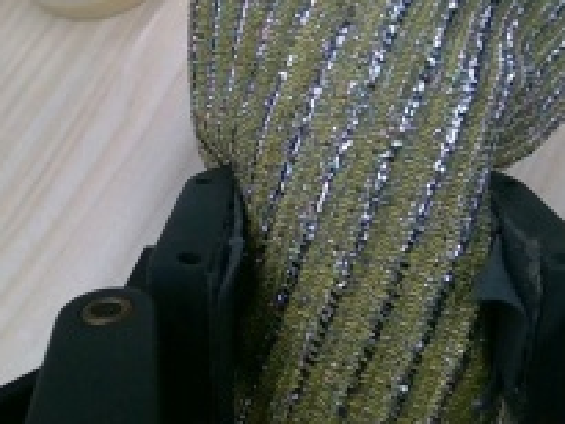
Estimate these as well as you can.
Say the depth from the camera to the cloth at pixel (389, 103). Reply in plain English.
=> As far as I can tell, the cloth at pixel (389, 103) is 0.081 metres from the camera.
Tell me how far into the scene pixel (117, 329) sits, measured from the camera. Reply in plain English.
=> Along the camera's viewing axis, pixel (117, 329) is 0.068 metres out.
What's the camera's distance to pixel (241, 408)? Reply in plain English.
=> Seen from the camera, pixel (241, 408) lies at a depth of 0.085 metres.
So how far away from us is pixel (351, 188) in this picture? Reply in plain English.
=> The estimated depth of pixel (351, 188) from the camera is 0.081 metres.
